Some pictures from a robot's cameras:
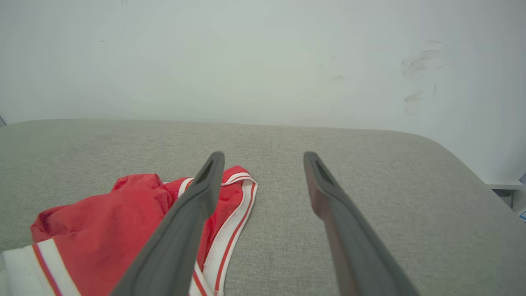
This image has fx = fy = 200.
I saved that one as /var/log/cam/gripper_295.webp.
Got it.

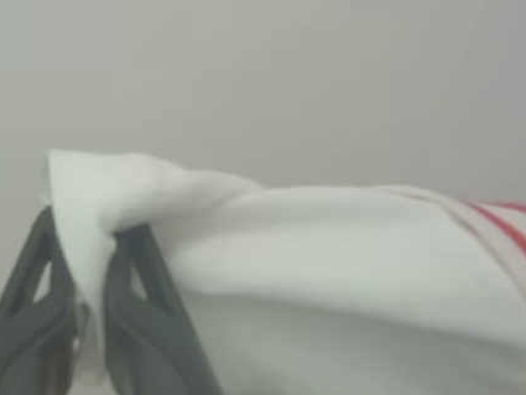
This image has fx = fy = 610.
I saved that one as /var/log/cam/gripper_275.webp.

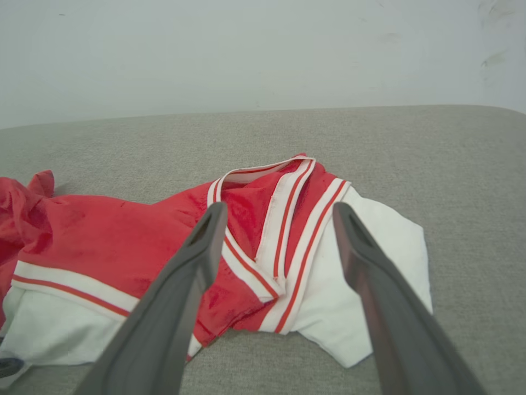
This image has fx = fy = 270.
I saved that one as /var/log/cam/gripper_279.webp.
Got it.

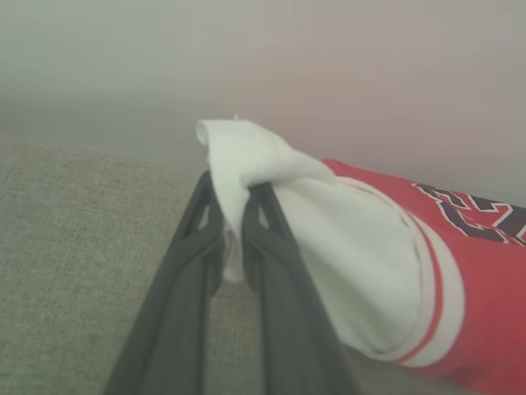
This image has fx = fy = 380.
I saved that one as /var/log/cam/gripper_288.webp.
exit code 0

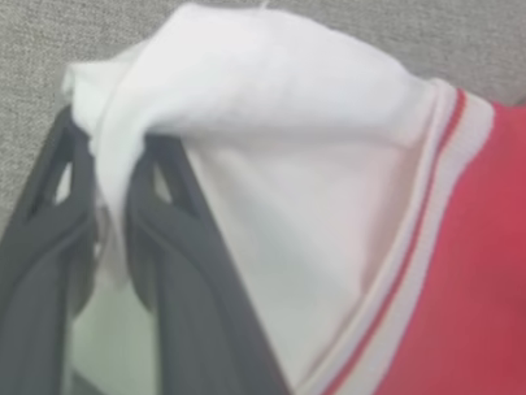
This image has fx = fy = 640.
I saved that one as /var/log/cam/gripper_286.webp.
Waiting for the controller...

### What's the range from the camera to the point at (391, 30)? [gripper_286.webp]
around 22.3 cm

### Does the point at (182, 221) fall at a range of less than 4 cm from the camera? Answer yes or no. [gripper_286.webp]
no

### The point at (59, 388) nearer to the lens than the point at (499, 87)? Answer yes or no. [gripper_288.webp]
yes

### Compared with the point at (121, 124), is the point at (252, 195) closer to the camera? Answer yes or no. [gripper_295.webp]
yes

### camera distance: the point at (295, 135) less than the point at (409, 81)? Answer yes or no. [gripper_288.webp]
no

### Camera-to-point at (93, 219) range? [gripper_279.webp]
around 22.8 cm

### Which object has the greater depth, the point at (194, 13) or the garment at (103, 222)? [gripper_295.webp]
the point at (194, 13)

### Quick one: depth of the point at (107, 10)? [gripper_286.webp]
around 17.9 cm

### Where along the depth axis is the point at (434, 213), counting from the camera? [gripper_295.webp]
around 25.0 cm

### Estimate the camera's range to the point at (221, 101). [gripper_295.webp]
around 60.2 cm

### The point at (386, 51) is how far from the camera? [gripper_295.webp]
around 49.0 cm

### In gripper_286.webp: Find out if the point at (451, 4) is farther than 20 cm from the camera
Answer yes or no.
yes

